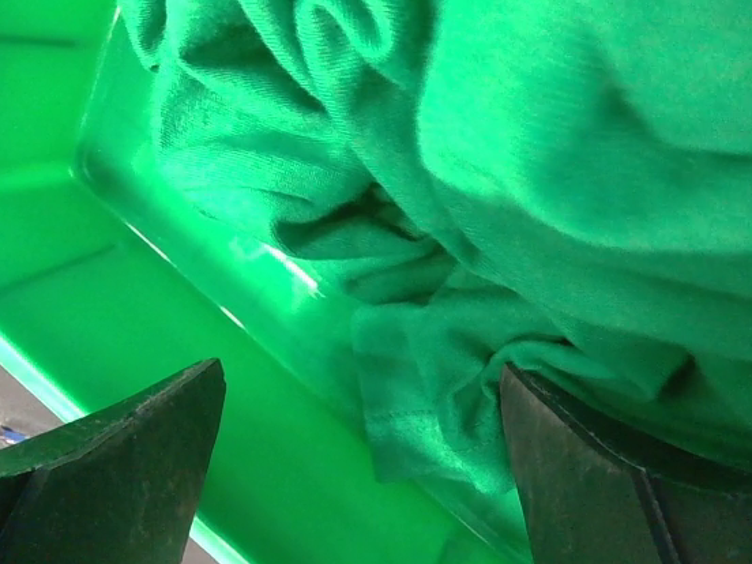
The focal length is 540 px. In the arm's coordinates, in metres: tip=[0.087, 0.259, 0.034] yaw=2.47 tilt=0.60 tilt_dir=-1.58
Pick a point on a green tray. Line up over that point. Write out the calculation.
Green tray: at (82, 273)
Where the gripper would land: (374, 360)
Error right in the image ≈ -0.089 m
Error up in the image ≈ 0.022 m
Image right, in the arm's axes = (cos(yaw), sin(yaw)) = (cos(2.47), sin(2.47)) = (-0.783, 0.622)
Image up, in the arm's axes = (-sin(yaw), cos(yaw)) = (-0.622, -0.783)
Move = error right · image right + error up · image up = -0.089 · (-0.783, 0.622) + 0.022 · (-0.622, -0.783) = (0.056, -0.073) m
Target = tip + move = (0.087, 0.259) + (0.056, -0.073) = (0.143, 0.186) m
Length of the move = √(0.056² + (-0.073)²) = 0.092 m
Lined up before moving (within 0.02 m)? 0.092 ≥ 0.02, so no
